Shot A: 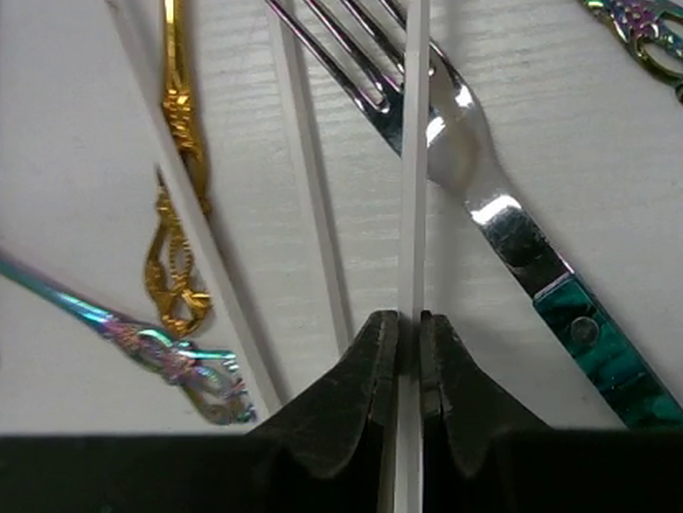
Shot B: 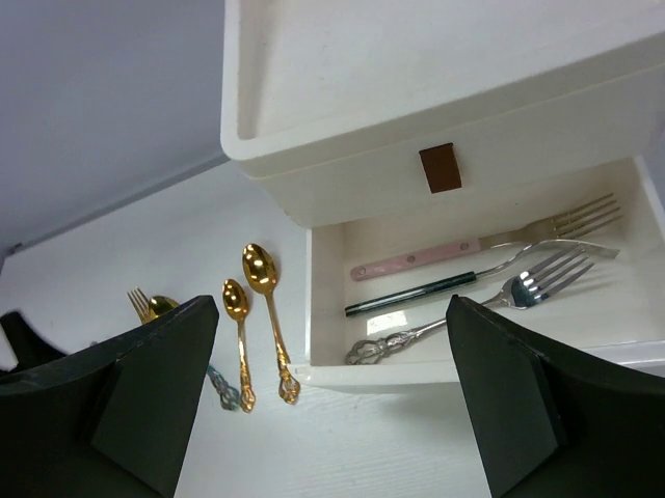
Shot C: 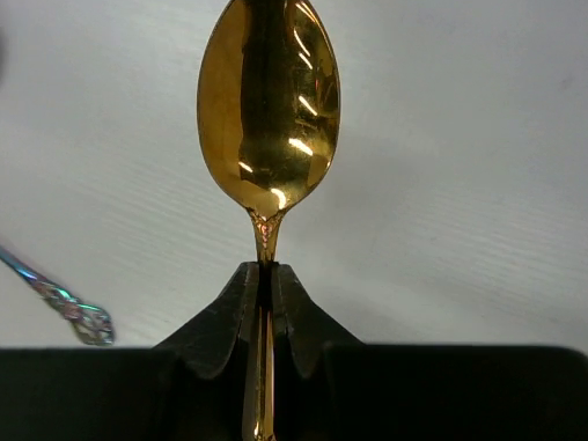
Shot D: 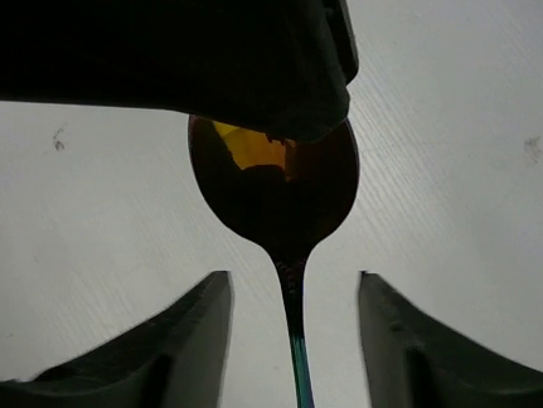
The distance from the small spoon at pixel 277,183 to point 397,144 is 28 centimetres.
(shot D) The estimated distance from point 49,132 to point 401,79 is 27 centimetres.
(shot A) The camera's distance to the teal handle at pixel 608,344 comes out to 14 centimetres.
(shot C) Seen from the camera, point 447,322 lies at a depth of 20 centimetres.
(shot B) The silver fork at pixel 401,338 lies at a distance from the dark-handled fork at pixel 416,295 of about 4 centimetres.
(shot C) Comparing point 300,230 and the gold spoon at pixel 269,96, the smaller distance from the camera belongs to the gold spoon at pixel 269,96.
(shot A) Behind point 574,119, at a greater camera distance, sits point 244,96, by 3 centimetres.
